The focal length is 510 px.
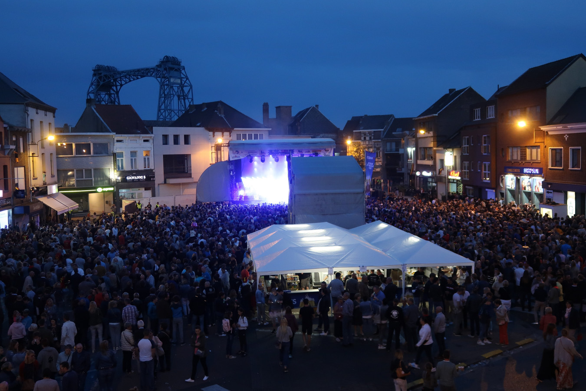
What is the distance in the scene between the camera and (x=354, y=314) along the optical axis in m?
11.6

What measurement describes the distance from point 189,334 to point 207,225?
10.8m

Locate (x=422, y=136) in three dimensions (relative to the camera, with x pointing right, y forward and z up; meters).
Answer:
(13.02, 51.88, 5.93)

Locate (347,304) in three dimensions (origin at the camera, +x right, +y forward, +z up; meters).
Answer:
(1.20, 11.30, -2.40)

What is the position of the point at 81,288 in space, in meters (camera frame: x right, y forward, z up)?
(-5.19, 12.62, -2.27)

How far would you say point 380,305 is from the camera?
11.7 metres

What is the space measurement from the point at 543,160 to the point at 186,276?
24.9 metres

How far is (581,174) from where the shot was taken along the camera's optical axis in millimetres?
26844

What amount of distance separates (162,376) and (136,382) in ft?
1.69

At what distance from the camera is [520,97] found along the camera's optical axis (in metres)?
33.2

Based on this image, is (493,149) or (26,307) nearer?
(26,307)

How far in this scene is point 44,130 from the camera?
35.1 metres

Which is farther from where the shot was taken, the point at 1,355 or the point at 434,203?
the point at 434,203

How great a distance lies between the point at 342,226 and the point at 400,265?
823 cm

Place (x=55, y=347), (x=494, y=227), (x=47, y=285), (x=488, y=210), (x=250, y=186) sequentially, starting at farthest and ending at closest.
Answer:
(x=250, y=186) > (x=488, y=210) > (x=494, y=227) > (x=47, y=285) > (x=55, y=347)

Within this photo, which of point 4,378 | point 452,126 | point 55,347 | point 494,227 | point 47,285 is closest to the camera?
point 4,378

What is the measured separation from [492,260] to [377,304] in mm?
4789

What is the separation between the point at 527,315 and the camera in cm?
1344

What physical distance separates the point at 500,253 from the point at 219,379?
1006 cm

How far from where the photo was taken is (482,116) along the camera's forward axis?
39.8 meters

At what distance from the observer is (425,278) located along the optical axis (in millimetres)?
14438

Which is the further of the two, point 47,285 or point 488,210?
point 488,210

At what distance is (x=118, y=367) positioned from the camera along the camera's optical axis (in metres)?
10.8
